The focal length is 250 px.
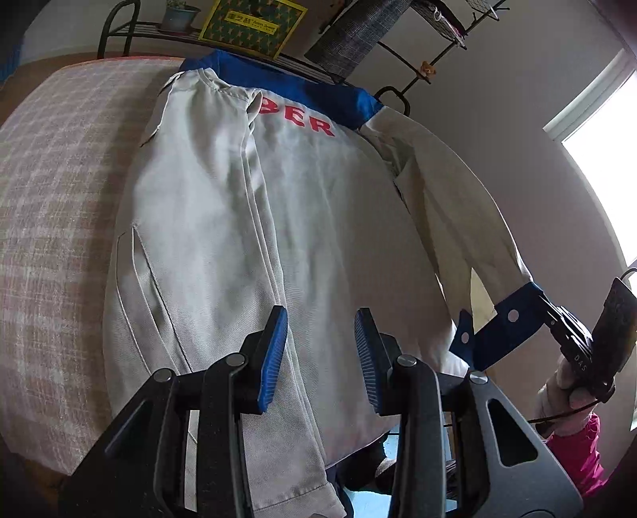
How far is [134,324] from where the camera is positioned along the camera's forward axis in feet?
0.40

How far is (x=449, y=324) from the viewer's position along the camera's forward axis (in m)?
0.31

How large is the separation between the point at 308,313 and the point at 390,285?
0.13 metres

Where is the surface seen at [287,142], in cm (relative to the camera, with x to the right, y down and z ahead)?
(-4.5, -15.7, 32.6)

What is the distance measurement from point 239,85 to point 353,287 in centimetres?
39.0

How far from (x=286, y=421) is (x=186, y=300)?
0.375 ft

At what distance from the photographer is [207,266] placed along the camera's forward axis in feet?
0.61

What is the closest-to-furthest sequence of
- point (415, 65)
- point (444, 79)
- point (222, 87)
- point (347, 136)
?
point (222, 87) < point (347, 136) < point (415, 65) < point (444, 79)

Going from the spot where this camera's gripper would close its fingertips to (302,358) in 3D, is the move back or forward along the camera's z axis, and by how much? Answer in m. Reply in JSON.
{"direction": "forward", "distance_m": 0.062}

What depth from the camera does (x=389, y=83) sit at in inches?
46.51

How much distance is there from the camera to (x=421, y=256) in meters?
0.35

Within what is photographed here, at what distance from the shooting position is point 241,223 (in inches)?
8.96

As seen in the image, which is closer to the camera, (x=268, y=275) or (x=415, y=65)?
(x=268, y=275)

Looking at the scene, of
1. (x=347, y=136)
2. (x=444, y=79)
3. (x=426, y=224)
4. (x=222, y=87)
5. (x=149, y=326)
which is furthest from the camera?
(x=444, y=79)

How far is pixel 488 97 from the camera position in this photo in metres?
1.00

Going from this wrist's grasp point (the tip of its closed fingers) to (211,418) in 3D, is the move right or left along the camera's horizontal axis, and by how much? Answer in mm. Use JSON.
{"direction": "left", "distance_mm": 29}

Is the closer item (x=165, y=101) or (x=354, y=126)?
(x=165, y=101)

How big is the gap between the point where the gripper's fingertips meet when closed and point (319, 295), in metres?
0.10

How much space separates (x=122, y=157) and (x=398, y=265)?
0.37 m

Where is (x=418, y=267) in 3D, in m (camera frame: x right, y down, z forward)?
(0.147, 0.022, 0.341)

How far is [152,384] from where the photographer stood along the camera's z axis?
6.0 centimetres

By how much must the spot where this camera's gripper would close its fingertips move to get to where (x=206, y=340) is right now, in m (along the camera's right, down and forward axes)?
(-0.081, 0.029, 0.027)

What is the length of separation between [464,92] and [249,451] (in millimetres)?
1848

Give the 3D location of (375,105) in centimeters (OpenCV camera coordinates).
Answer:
(12.7, -32.7, 47.0)

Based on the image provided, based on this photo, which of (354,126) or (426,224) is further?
(354,126)

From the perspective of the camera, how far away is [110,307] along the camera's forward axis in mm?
118
